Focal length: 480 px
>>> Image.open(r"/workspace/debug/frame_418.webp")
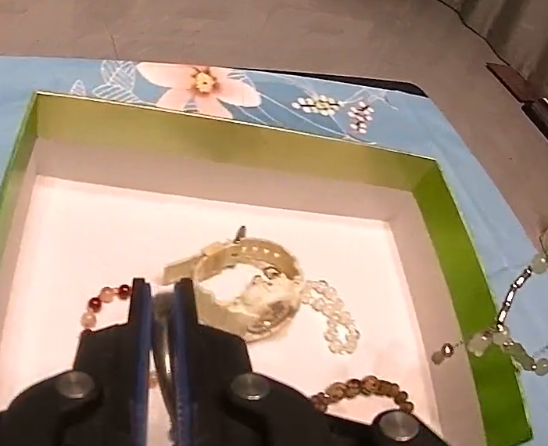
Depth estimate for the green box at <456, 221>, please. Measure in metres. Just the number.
0.309
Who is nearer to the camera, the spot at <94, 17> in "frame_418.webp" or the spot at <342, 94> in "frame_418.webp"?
spot at <342, 94> in "frame_418.webp"
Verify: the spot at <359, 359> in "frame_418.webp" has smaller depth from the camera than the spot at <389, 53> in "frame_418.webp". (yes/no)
Yes.
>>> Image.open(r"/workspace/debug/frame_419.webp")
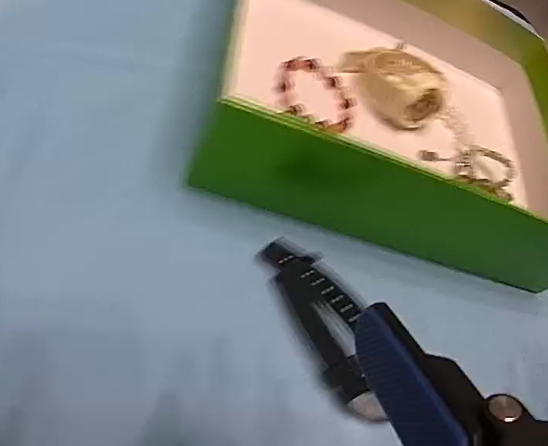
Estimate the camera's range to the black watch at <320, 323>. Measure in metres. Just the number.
0.219
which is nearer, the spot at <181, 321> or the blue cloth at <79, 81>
spot at <181, 321>
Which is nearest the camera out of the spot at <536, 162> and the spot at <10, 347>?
spot at <10, 347>
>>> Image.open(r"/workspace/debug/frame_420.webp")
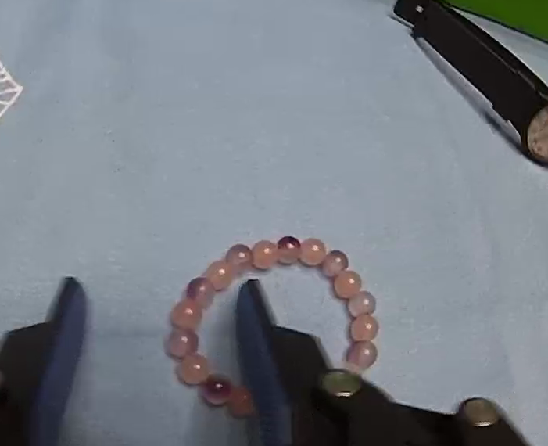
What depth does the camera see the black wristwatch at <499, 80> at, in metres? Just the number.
0.186
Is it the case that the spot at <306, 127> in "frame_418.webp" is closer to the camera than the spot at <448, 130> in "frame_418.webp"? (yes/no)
Yes.
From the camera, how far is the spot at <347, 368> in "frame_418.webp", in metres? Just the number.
0.290
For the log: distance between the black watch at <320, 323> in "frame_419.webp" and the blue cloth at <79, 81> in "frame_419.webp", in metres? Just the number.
0.183
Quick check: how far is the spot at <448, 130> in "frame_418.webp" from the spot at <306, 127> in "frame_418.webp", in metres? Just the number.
0.202
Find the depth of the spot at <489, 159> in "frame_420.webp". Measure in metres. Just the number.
0.188
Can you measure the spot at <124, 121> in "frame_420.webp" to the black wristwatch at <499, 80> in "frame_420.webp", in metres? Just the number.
0.155
